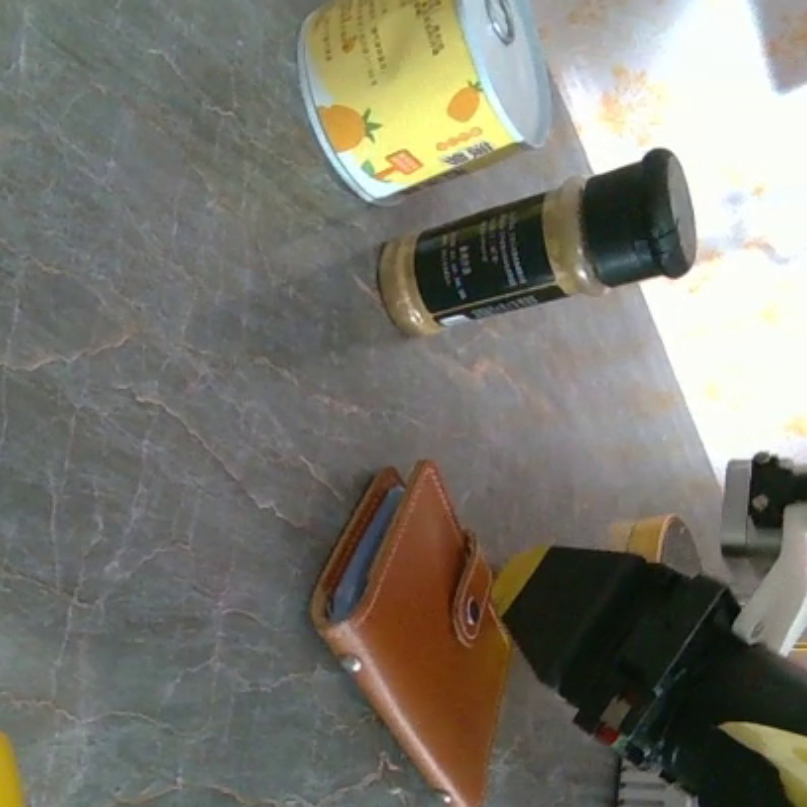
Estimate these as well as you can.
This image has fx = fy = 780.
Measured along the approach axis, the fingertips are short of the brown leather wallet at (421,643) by 0.133 m.
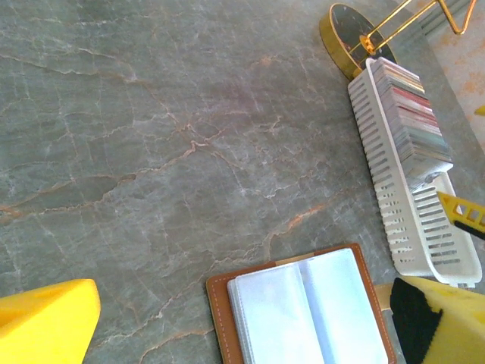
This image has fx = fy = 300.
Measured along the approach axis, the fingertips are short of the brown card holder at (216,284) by 0.074 m.
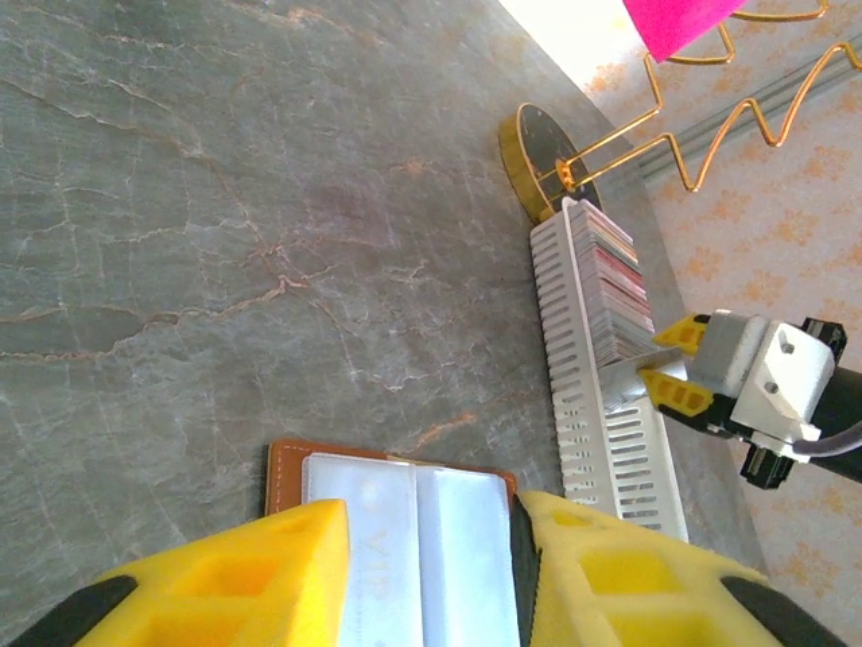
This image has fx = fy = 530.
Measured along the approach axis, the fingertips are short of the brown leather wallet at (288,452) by 0.092 m.
